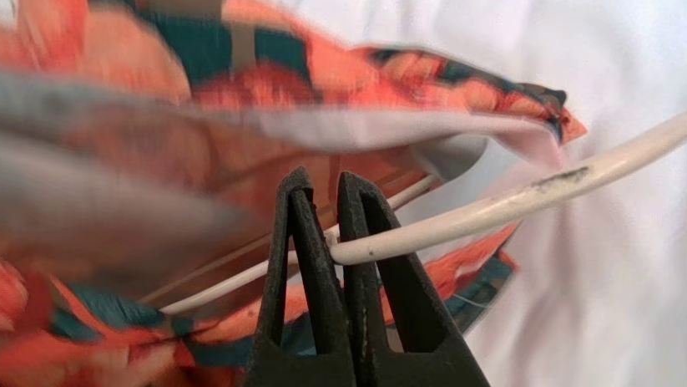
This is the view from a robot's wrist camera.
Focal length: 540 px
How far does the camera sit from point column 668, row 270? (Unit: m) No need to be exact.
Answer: 0.33 m
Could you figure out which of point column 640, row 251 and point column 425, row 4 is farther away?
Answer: Point column 425, row 4
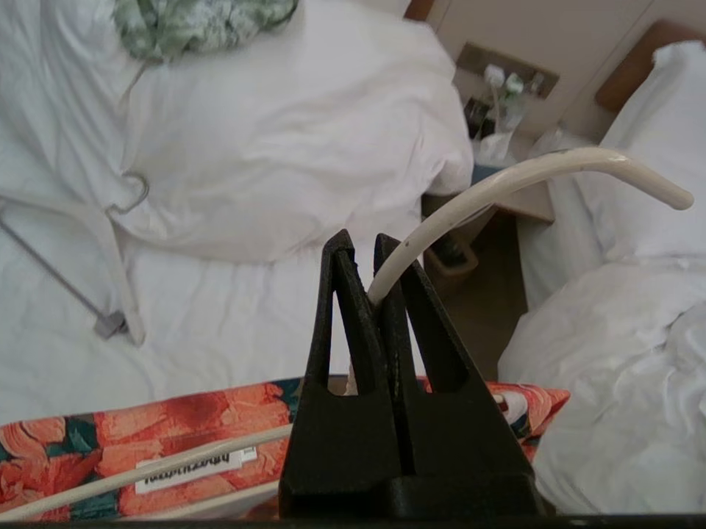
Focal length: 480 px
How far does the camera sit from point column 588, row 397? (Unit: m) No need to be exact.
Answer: 1.04 m
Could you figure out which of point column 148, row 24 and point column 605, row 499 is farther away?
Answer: Point column 605, row 499
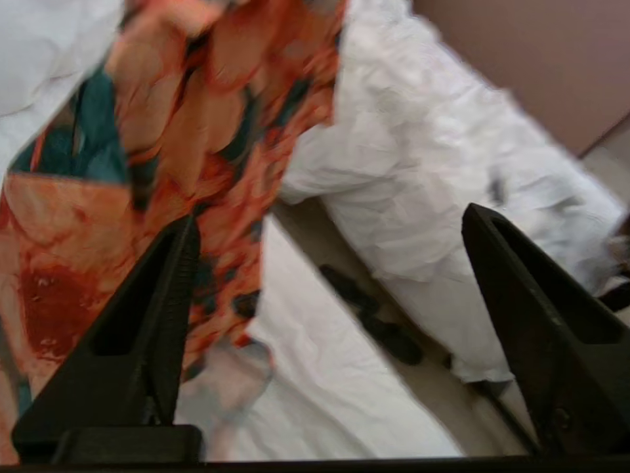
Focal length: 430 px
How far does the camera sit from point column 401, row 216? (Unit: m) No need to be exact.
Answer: 1.14 m
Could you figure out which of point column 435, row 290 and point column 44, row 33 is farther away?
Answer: Point column 435, row 290
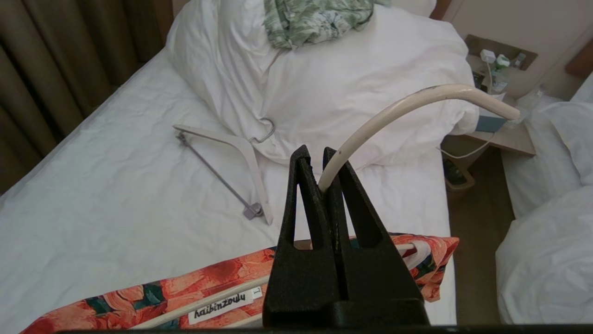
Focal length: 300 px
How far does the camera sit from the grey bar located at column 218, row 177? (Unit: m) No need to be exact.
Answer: 0.89 m
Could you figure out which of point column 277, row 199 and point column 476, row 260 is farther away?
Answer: Point column 476, row 260
